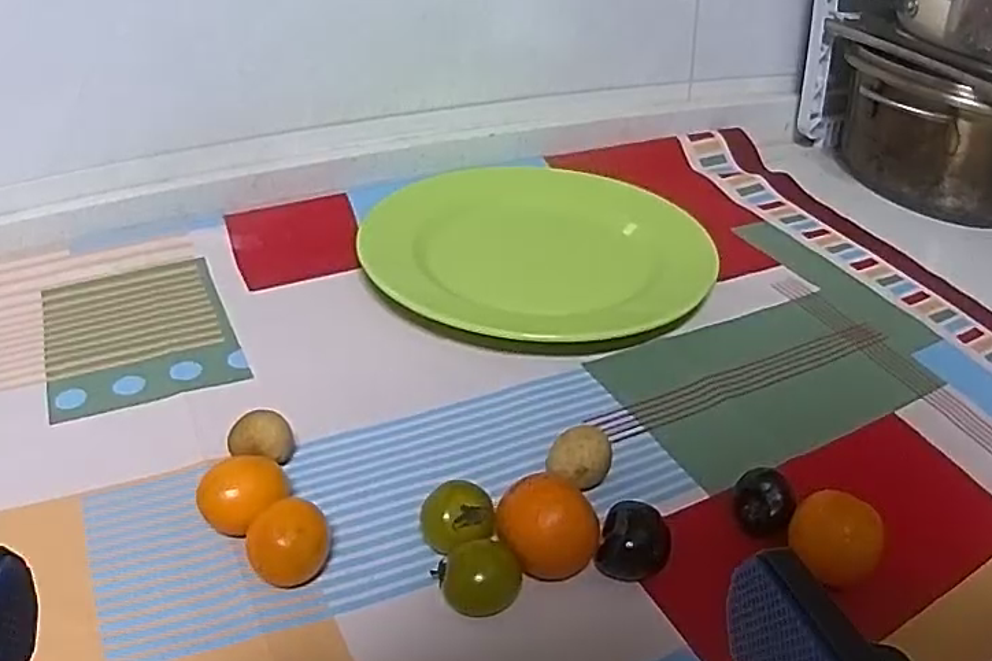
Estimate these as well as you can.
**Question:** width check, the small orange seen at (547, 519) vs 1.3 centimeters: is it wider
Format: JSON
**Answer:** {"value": true}

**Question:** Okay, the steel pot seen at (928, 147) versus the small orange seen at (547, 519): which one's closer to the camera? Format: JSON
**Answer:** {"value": "small orange"}

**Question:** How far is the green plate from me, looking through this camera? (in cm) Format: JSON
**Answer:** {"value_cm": 51}

